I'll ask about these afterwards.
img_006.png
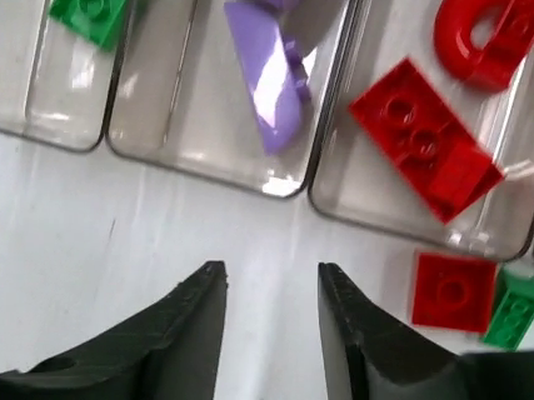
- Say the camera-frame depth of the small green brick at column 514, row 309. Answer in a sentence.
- The camera is separated from the small green brick at column 514, row 309 by 20.5 cm.
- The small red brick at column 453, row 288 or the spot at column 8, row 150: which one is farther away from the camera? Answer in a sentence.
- From the camera's viewpoint, the farther of the small red brick at column 453, row 288 and the spot at column 8, row 150 is the spot at column 8, row 150.
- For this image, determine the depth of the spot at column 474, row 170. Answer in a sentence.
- The depth at the spot at column 474, row 170 is 18.9 cm.
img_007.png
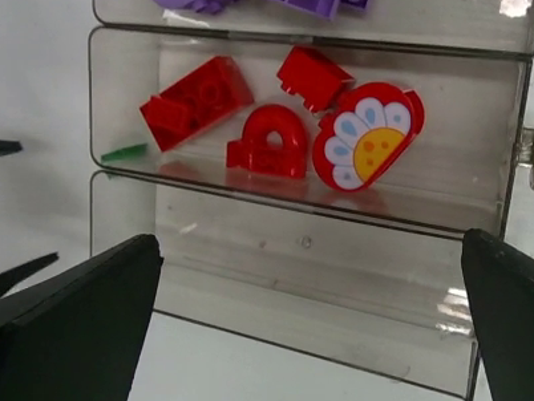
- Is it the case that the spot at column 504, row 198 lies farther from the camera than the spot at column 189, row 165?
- no
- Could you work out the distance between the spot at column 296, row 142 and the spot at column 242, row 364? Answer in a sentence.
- The distance from the spot at column 296, row 142 to the spot at column 242, row 364 is 16.5 cm.
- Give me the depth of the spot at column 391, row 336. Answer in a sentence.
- The depth at the spot at column 391, row 336 is 31.8 cm.
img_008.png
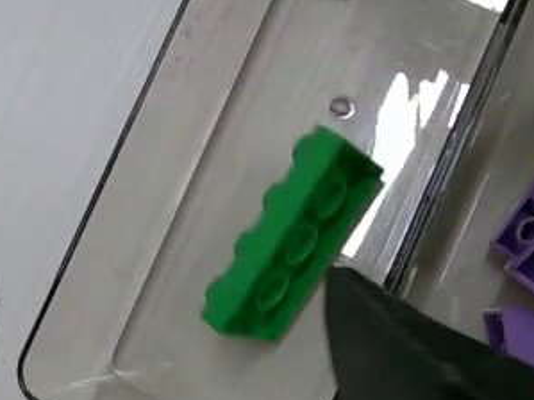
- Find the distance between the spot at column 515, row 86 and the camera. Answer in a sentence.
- Relative to the camera, the spot at column 515, row 86 sits at a depth of 22.4 cm.
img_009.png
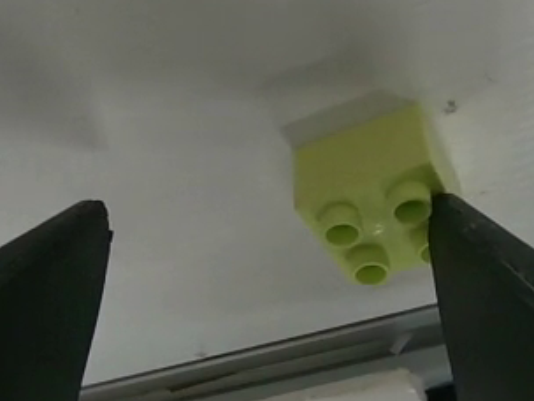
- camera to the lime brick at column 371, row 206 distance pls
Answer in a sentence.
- From the viewpoint of this photo, the lime brick at column 371, row 206 is 15.2 cm away.
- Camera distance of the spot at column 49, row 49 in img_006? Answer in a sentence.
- The spot at column 49, row 49 in img_006 is at a depth of 25.1 cm.
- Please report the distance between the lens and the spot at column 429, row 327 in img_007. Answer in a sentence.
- The depth of the spot at column 429, row 327 in img_007 is 30.7 cm.
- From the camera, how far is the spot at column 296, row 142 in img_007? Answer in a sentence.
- In camera coordinates, the spot at column 296, row 142 in img_007 has a depth of 30.0 cm.
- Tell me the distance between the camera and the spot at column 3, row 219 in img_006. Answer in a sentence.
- The distance between the lens and the spot at column 3, row 219 in img_006 is 26.0 cm.
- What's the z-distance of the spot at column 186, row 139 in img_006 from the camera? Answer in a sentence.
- Along the camera's viewing axis, the spot at column 186, row 139 in img_006 is 24.1 cm out.
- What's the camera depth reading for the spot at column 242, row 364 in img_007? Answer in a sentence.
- In camera coordinates, the spot at column 242, row 364 in img_007 has a depth of 37.0 cm.
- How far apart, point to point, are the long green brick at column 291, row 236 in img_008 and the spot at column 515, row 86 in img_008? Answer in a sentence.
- The segment joining the long green brick at column 291, row 236 in img_008 and the spot at column 515, row 86 in img_008 has a length of 8.4 cm.
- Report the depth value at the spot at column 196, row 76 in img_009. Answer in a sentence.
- The depth of the spot at column 196, row 76 in img_009 is 14.9 cm.
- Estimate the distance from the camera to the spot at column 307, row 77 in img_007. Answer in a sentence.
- The camera's distance to the spot at column 307, row 77 in img_007 comes out to 27.4 cm.
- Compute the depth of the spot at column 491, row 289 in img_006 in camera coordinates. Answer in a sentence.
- From the look of it, the spot at column 491, row 289 in img_006 is 19.9 cm from the camera.
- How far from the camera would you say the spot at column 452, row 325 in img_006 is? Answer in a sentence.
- The spot at column 452, row 325 in img_006 lies at roughly 20.3 cm from the camera.
